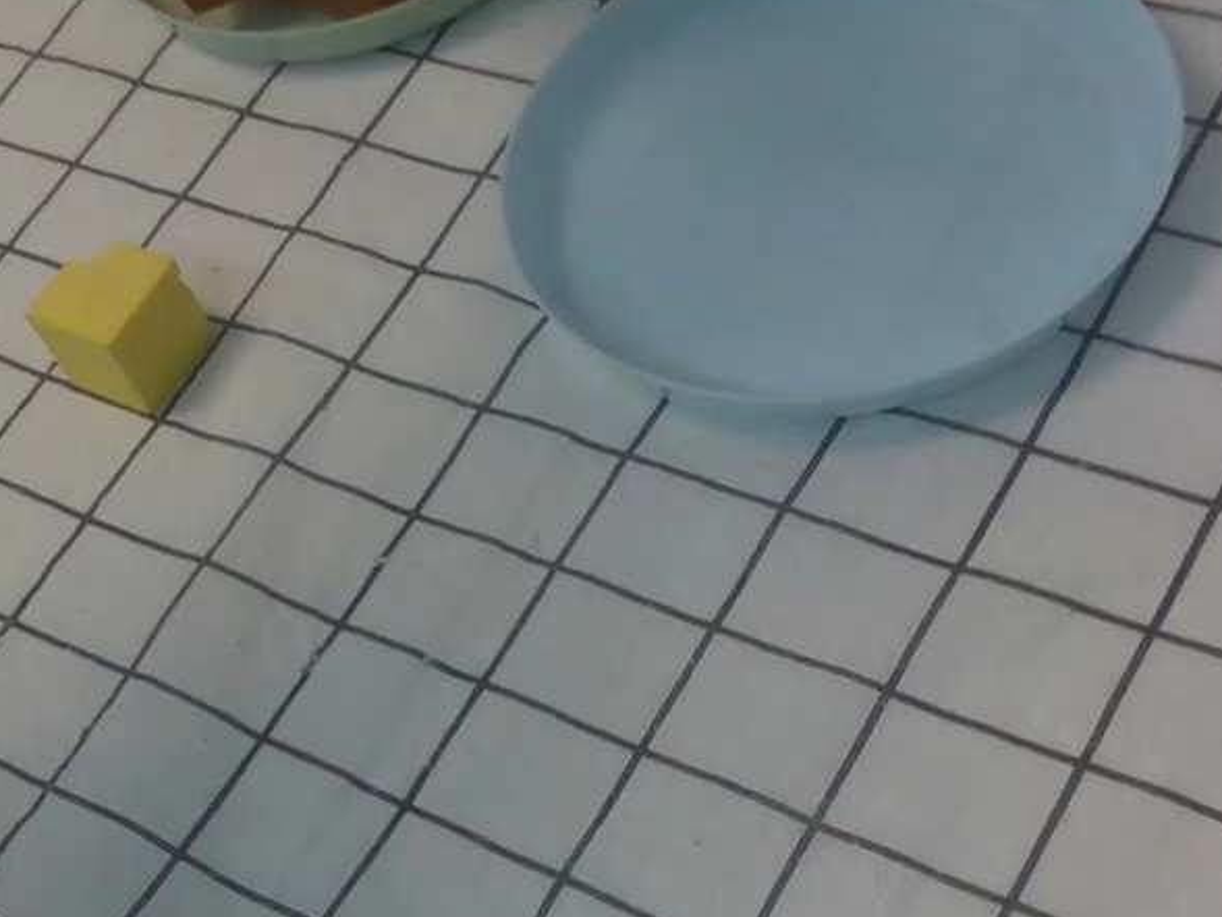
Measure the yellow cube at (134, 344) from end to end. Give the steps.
Real span ~ 4.7 cm
Endpoints: (83, 263), (168, 398)
Apparent span = sqrt((168 - 83)**2 + (398 - 263)**2) = 160 px
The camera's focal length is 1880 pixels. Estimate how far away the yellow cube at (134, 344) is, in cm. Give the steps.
Depth = focal length * real span / apparent span = 1880 * 4.7 / 160 = 55.2 cm
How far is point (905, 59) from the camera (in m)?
0.565
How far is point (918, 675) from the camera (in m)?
0.466
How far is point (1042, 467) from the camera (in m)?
0.486
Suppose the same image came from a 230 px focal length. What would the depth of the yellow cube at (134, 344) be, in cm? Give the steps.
Depth = focal length * real span / apparent span = 230 * 4.7 / 160 = 6.8 cm
